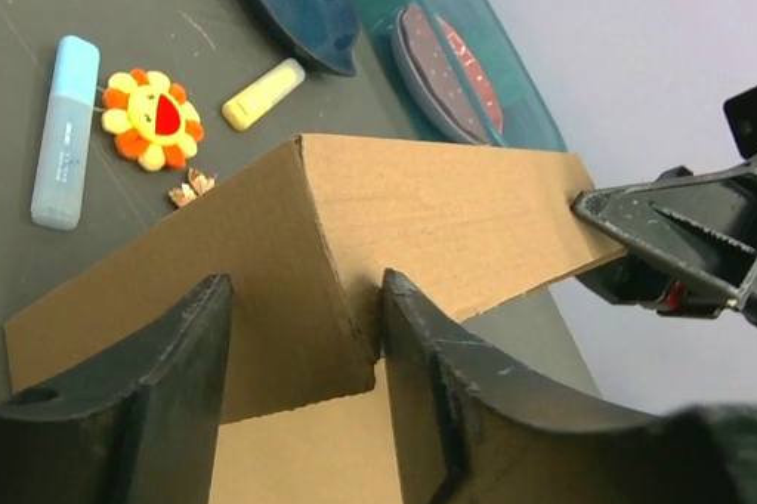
the yellow marker offset from gripper (L/R)	Left by 3.7 cm.
the yellow marker forward distance from tips along the gripper's pointing direction	25.5 cm.
the plain brown cardboard die-cut box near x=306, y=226 distance from fingertips	1.9 cm.
